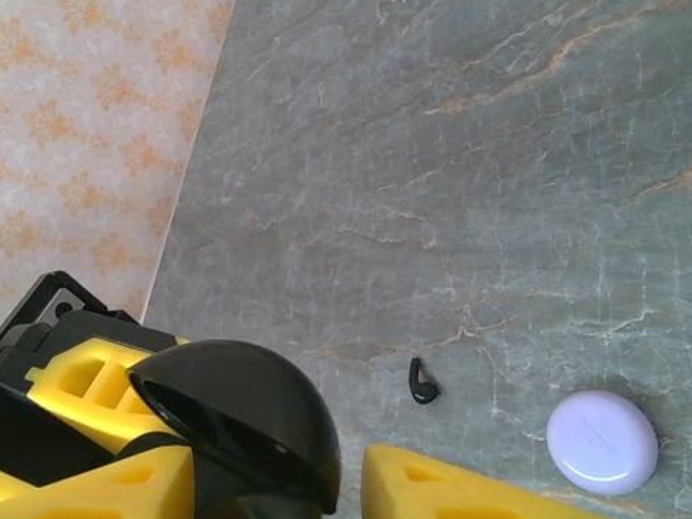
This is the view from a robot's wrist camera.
Operator: To help a person at the camera spot the black earbud at (425, 382), should I tell them it's right or left of the lavender disc?
Robot: left
Operator: When listing objects in order starting from the image's right edge, does the lavender disc come after or before the gripper?
Robot: before
Operator: If a vertical line through the gripper splits the frame and I delete the piece lacking the black earbud at (425, 382), is it the left or right piece that gets deleted?
Robot: left
